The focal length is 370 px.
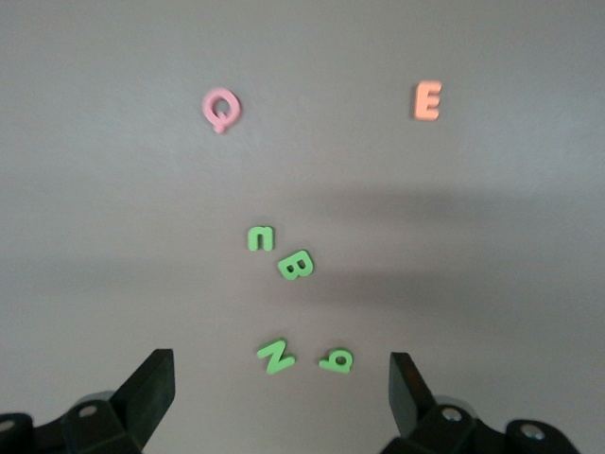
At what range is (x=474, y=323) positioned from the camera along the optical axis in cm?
37.8

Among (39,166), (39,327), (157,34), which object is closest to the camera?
(157,34)

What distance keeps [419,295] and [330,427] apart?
0.584 feet

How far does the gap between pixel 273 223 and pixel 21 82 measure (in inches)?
10.82

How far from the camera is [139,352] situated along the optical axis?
1.286 ft

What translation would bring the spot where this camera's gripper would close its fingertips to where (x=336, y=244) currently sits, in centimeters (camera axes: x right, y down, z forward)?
(4.1, -4.9, 20.3)

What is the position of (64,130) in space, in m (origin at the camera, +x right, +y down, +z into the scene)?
(-0.235, -0.098, 0.354)

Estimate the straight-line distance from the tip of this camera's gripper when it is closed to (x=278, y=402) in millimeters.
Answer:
266

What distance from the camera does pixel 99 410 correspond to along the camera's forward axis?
0.10 metres

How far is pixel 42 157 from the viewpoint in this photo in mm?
358

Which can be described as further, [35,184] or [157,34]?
[35,184]

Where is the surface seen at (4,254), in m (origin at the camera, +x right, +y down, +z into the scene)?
(-0.312, 0.025, 0.376)

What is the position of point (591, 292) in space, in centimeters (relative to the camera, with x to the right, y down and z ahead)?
(29.1, 6.3, 37.0)

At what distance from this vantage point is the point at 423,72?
0.34m

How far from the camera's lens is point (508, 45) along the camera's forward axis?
1.089 ft

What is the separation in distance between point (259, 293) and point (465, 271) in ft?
0.69

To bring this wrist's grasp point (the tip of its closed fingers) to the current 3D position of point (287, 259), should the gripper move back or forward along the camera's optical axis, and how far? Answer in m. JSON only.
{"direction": "forward", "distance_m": 0.198}

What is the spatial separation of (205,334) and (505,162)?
13.68 inches

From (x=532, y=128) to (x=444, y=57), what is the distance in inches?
4.23

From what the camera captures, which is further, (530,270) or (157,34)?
(530,270)

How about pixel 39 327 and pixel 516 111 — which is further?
pixel 39 327

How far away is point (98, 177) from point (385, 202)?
0.932ft

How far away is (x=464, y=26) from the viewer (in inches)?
12.99

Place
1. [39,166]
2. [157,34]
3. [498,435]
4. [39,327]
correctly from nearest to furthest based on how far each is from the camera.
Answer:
[498,435], [157,34], [39,166], [39,327]

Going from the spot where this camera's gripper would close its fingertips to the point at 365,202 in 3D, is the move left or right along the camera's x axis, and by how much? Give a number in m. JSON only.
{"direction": "right", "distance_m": 0.069}

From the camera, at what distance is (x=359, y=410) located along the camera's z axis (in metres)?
0.40

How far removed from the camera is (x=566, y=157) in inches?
13.69
